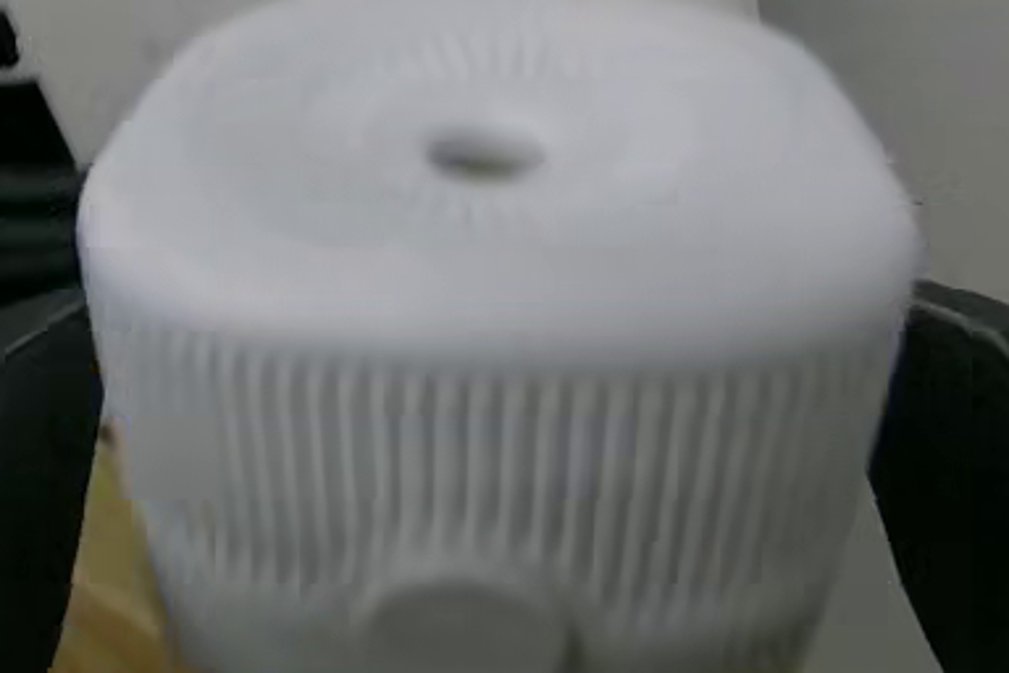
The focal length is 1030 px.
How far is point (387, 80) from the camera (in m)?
0.09
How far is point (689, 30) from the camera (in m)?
0.09
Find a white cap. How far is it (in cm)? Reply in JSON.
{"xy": [497, 303], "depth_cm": 6.1}
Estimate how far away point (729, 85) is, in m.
0.08
